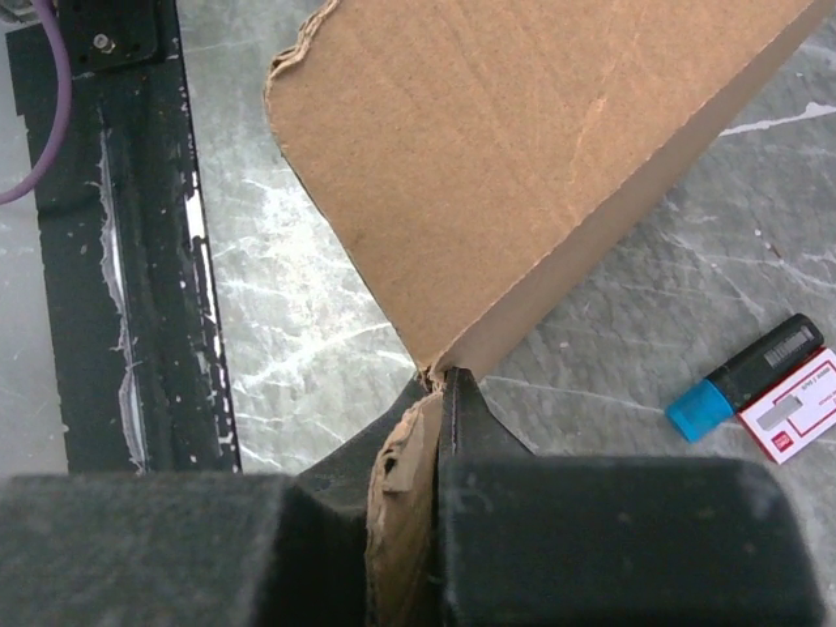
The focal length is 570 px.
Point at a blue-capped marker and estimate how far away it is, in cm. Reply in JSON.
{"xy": [768, 359], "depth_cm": 34.4}
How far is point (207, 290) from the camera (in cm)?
38.7
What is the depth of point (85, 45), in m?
0.403
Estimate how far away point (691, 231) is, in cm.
36.7
